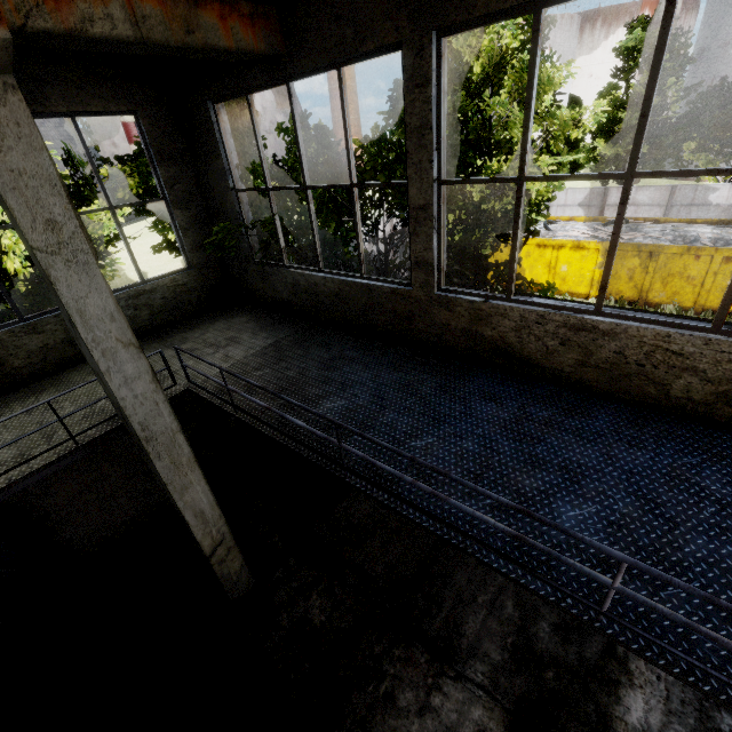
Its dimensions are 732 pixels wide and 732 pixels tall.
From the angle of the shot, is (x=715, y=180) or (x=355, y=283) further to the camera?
(x=715, y=180)

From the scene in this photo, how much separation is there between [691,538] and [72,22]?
252 inches

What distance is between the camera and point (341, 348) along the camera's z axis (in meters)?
5.77

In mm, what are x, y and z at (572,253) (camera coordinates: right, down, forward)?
(9140, -4988, 16203)

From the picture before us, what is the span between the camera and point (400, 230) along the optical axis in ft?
31.9

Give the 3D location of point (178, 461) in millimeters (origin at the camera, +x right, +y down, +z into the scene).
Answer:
(-2495, 1274, 4883)

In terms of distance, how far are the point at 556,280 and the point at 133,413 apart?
17936 millimetres

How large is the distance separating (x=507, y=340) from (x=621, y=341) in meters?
1.17

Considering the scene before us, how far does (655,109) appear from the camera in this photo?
63.0 feet

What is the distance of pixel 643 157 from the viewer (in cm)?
2033

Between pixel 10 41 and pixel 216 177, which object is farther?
pixel 216 177

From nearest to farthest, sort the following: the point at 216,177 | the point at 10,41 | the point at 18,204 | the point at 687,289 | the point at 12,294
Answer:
the point at 10,41 < the point at 18,204 < the point at 216,177 < the point at 12,294 < the point at 687,289

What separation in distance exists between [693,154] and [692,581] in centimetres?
2657

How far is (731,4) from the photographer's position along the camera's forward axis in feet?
109

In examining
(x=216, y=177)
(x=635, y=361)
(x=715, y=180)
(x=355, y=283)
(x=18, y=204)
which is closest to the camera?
(x=18, y=204)

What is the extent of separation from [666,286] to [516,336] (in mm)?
14748

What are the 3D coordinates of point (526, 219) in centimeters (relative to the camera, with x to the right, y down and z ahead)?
(394, -361, 898)

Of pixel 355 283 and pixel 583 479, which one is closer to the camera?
pixel 583 479

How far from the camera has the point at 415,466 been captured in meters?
3.55

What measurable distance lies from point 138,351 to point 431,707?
20.0ft

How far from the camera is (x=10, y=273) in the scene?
9.22 metres

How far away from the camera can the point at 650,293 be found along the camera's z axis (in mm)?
15109

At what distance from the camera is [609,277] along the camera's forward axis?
142 inches
